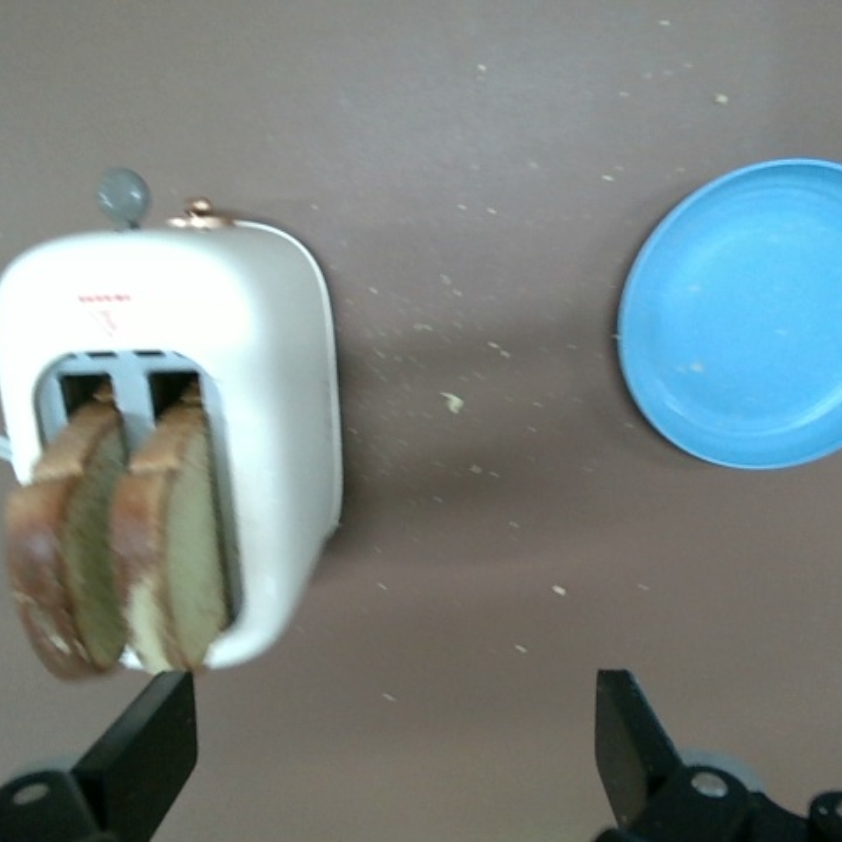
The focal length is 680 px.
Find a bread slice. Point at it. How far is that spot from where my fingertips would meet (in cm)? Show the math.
Where the fingertips would meet: pixel (398, 685), depth ≈ 16.4 cm
Bread slice: pixel (58, 551), depth ≈ 25.8 cm
Forward = object depth - fingertip depth = 25.8 - 16.4 = 9.4 cm
Right of the fingertips ≈ -13.6 cm
Down from the fingertips ≈ -1.5 cm
Distance = sqrt(forward^2 + right^2 + down^2) = sqrt(9.4^2 + (-13.6)^2 + (-1.5)^2) = 16.6 cm
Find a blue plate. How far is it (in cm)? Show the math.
Position in the image: (779, 311)
Edges: (778, 160), (778, 467)
Span in the image = 467 - 160 = 307 px
Real span ≈ 19.9 cm
Depth = focal length * real span / span in the image = 680 * 19.9 / 307 = 44.1 cm
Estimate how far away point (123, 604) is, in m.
0.259
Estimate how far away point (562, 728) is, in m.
0.553
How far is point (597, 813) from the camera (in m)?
0.578
